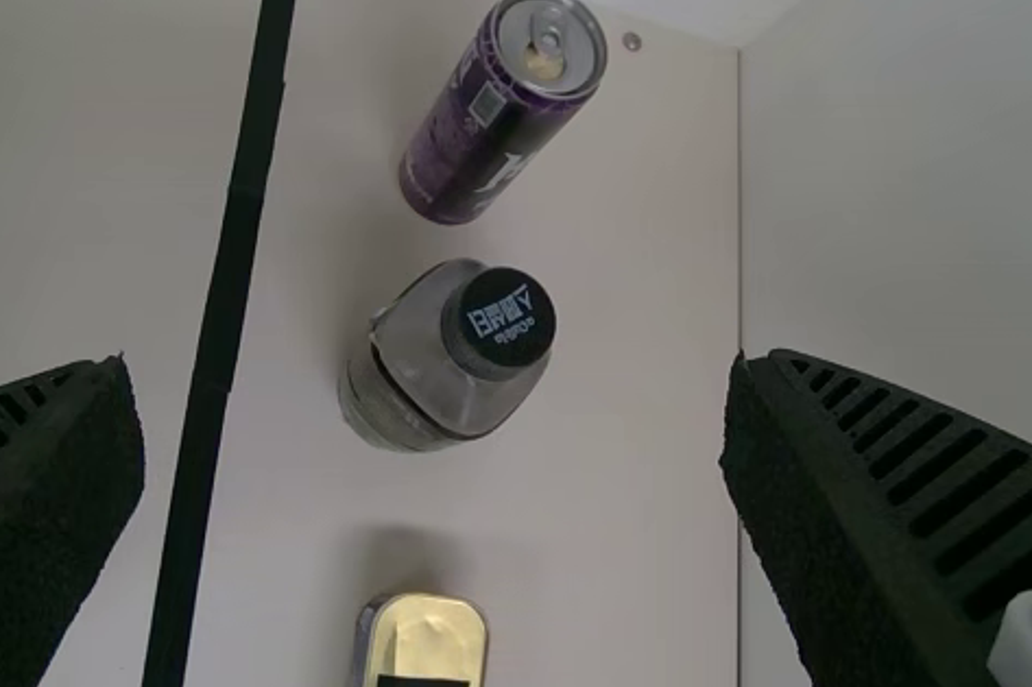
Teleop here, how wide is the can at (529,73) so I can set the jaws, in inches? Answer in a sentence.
Measured across, the can at (529,73) comes to 2.0 in.

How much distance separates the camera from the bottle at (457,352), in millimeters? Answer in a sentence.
Looking through the camera, the bottle at (457,352) is about 310 mm away.

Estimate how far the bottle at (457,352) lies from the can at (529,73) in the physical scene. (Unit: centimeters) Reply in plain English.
Straight-line distance, the can at (529,73) to the bottle at (457,352): 12.9 cm.

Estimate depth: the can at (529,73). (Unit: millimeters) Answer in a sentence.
From the lens, the can at (529,73) is about 360 mm away.

